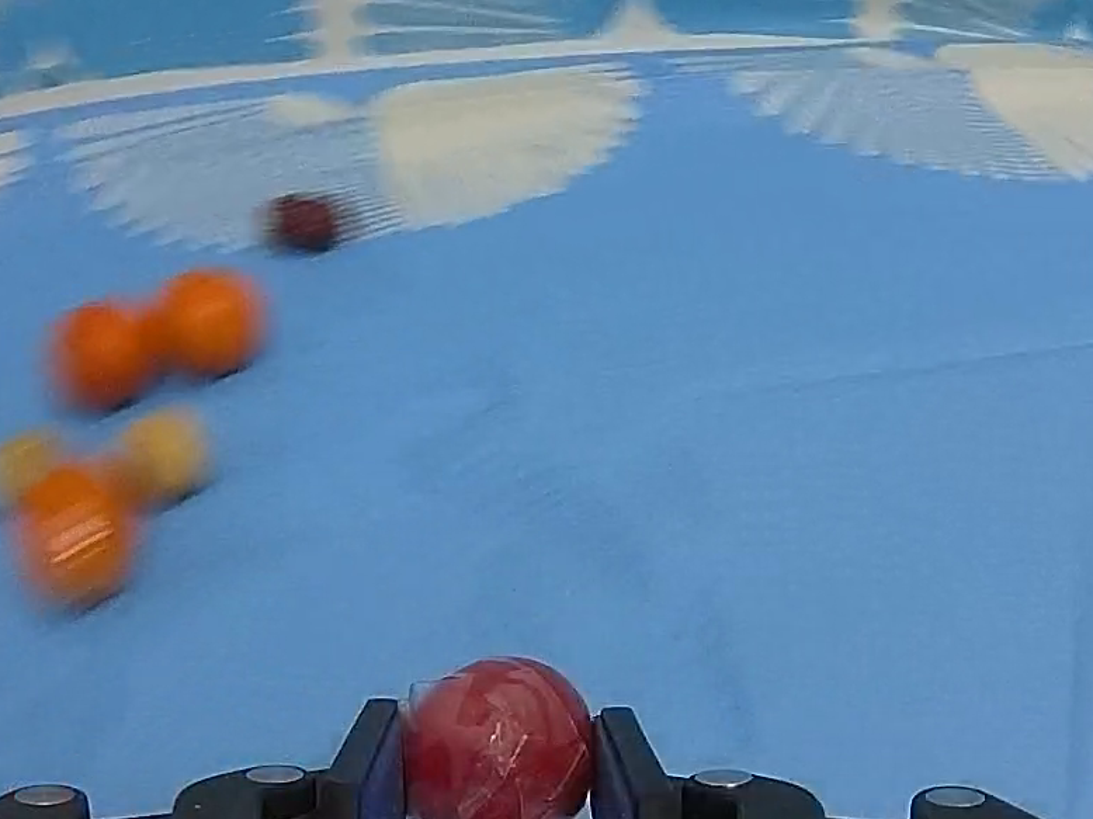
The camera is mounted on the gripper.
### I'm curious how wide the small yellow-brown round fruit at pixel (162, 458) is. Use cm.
2.9 centimeters.

